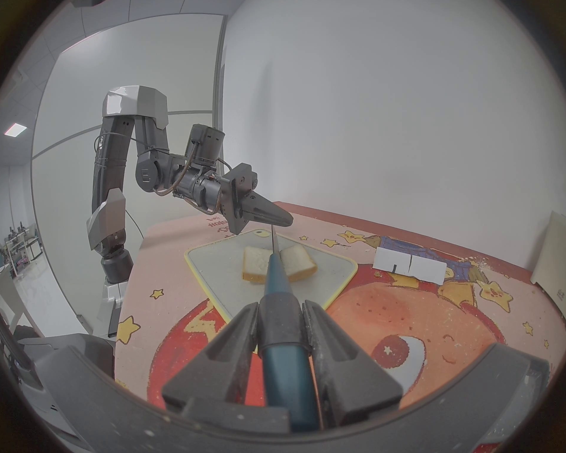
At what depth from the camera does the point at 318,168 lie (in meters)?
0.568

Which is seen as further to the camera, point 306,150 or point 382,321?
point 306,150

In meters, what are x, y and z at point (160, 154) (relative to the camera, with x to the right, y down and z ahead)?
(-0.210, -0.123, 0.205)

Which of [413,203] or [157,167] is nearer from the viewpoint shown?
[157,167]

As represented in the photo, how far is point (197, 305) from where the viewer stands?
15.5cm

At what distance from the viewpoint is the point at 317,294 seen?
174 millimetres

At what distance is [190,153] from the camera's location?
19.3 centimetres

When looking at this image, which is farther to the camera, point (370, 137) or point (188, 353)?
point (370, 137)

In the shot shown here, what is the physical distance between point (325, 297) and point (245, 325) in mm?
128

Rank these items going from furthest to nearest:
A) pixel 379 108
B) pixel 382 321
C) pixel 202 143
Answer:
1. pixel 379 108
2. pixel 202 143
3. pixel 382 321

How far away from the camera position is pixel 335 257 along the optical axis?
254 mm

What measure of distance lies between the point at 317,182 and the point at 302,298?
507 mm

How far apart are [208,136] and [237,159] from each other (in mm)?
1011

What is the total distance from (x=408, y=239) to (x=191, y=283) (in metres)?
0.461

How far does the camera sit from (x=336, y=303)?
0.160m

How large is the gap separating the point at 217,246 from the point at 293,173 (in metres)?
0.508

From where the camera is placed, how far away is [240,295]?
172mm

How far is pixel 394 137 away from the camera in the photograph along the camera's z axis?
0.338 m

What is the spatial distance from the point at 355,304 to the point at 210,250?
0.259 metres

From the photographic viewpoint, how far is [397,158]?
0.350 meters

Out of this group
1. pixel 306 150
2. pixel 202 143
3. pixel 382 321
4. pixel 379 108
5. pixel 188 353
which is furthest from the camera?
pixel 306 150

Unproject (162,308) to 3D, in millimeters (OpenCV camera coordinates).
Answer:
(-144, 99, 141)

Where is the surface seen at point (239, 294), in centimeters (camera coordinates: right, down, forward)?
(-5.3, 8.3, 17.4)
